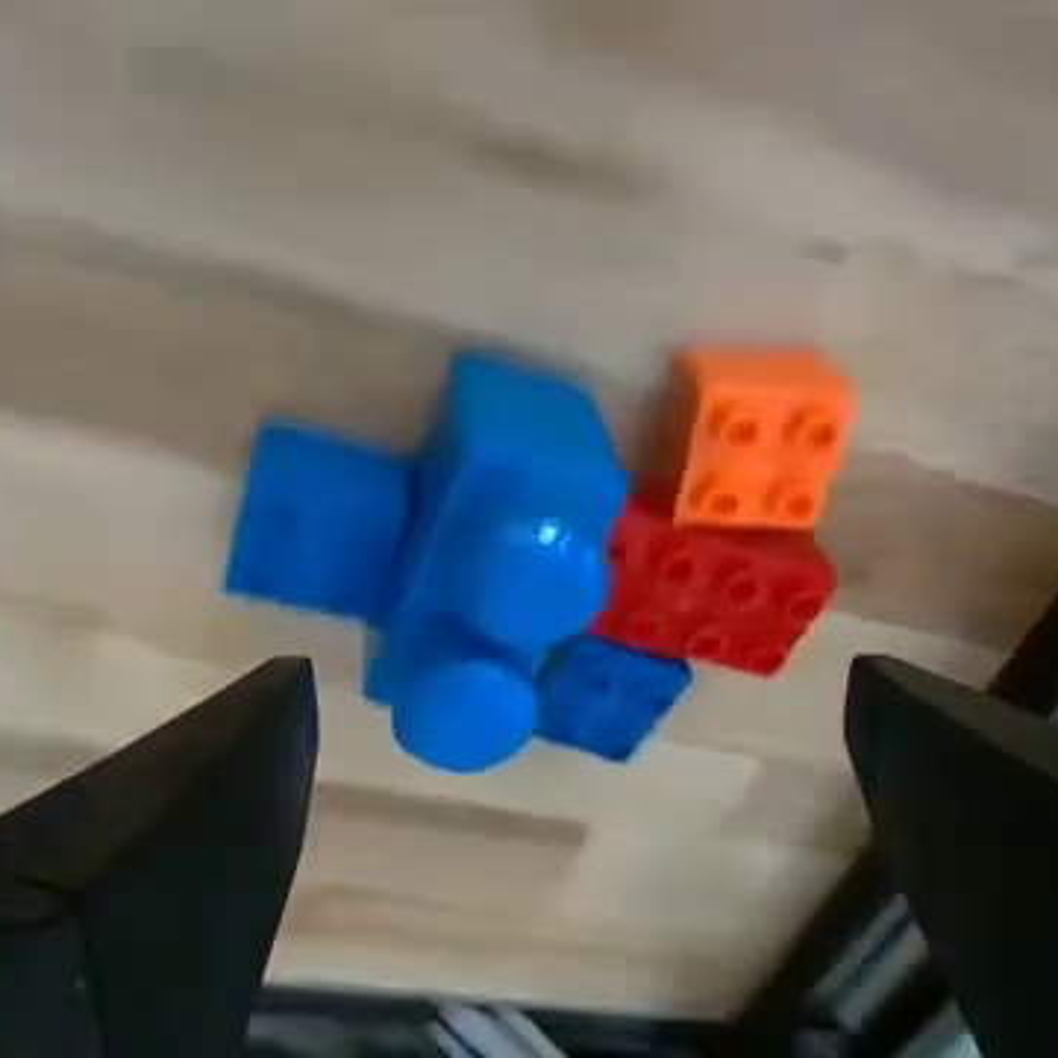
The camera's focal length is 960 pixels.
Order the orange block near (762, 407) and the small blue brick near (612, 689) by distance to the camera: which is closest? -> orange block
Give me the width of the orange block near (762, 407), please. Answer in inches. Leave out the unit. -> 1.4
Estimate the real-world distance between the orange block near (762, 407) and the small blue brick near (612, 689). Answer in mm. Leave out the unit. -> 76
